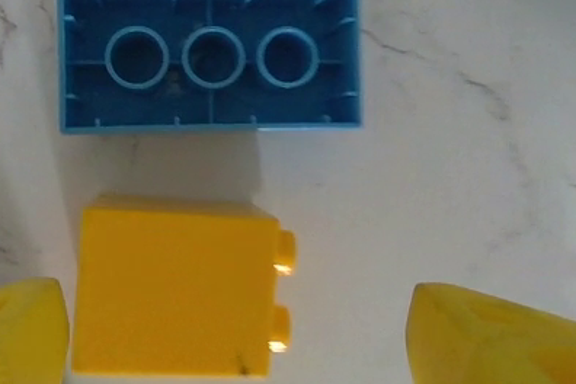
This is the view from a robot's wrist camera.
> Discarding the one that sits higher in the picture, which of the long blue lego seen at 157,56 or the yellow lego seen at 178,275 is kept?
the yellow lego
> If you scatter-plot the objects' pixel coordinates on matplotlib's default y-up axes without inverting them, which of the yellow lego seen at 178,275 or the long blue lego seen at 157,56 is plotted lower?
the long blue lego
